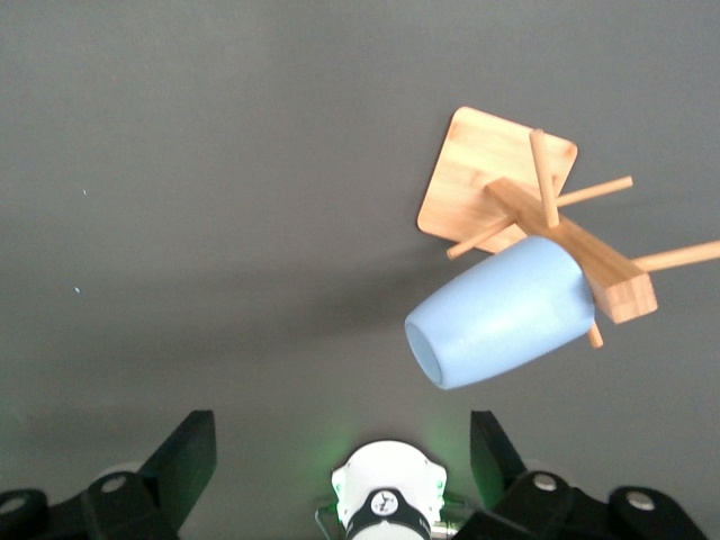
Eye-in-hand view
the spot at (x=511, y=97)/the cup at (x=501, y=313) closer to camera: The cup at (x=501, y=313)
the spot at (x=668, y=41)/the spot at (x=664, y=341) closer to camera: The spot at (x=668, y=41)
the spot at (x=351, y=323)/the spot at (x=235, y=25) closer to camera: The spot at (x=235, y=25)
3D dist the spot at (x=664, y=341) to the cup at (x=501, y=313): 49 centimetres
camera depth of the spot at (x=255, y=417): 69 centimetres
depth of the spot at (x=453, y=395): 66 centimetres
